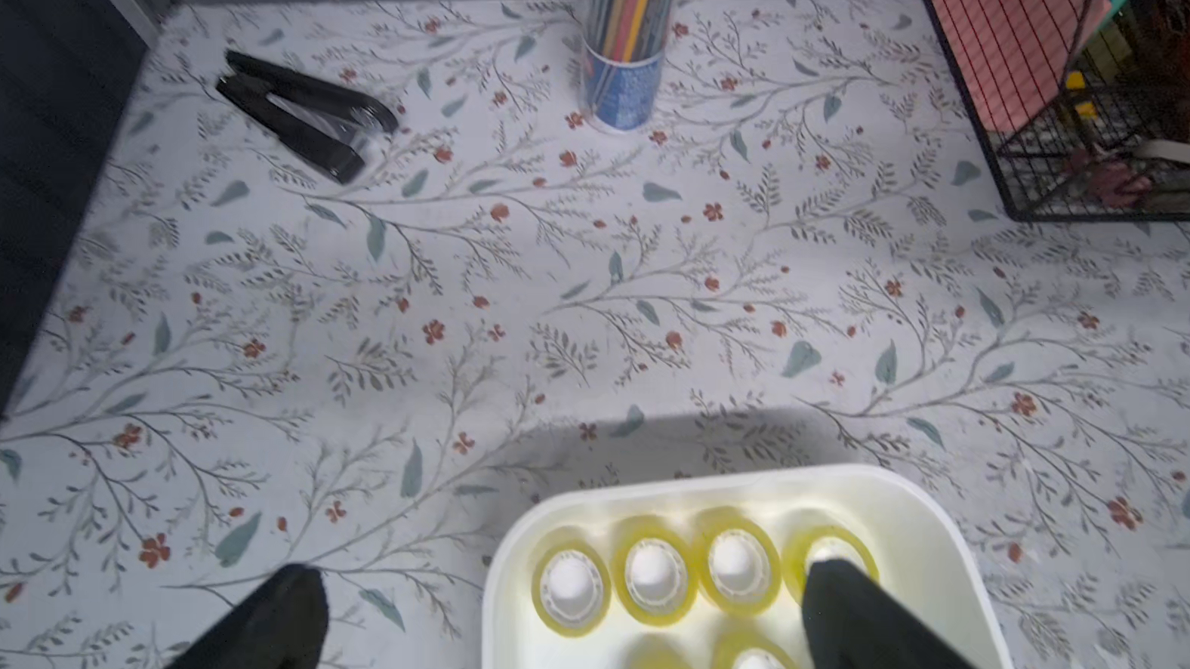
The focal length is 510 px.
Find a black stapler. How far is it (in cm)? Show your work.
Location: (320, 115)
Edges: (280, 141), (318, 80)
Span in pixels = √((318 - 280)² + (141 - 80)²) = 72 px
Real span ≈ 5.6 cm
Depth = focal length × real span / span in pixels = 510 × 5.6 / 72 = 39.7 cm
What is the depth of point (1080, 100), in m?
0.42
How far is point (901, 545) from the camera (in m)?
0.30
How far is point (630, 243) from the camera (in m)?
0.40
